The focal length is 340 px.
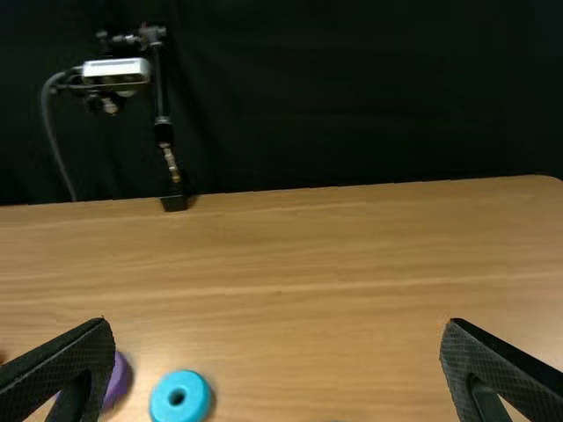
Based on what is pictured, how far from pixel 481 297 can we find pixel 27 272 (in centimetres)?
67.3

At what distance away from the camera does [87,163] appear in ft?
2.573

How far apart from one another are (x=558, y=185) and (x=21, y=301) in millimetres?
893

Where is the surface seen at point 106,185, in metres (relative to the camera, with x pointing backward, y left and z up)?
(-0.820, 0.408, 0.064)

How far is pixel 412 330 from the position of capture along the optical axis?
40.9 cm

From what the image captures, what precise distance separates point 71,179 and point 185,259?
0.473m

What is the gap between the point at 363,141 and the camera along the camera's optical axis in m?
0.692

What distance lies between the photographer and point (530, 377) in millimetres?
62

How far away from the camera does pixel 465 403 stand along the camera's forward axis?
0.270 feet

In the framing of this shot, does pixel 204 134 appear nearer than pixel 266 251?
No

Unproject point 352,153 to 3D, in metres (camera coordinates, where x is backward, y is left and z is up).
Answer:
(-0.711, -0.159, 0.123)

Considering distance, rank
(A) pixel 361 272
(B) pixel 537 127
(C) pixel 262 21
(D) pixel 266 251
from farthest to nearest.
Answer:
(B) pixel 537 127
(C) pixel 262 21
(D) pixel 266 251
(A) pixel 361 272

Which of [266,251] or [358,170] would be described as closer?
[266,251]

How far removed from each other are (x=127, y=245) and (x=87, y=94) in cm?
24.3

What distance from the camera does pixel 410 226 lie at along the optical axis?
0.545 metres

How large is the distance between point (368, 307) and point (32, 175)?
83.4 cm

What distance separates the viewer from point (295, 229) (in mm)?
564

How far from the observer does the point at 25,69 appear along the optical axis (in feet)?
2.181

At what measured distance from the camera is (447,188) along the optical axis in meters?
0.610

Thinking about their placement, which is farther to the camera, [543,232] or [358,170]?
[358,170]

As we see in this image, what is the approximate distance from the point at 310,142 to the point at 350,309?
380 mm

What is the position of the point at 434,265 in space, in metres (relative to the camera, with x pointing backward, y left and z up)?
(-0.481, -0.224, -0.074)

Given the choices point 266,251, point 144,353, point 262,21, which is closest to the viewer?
point 144,353
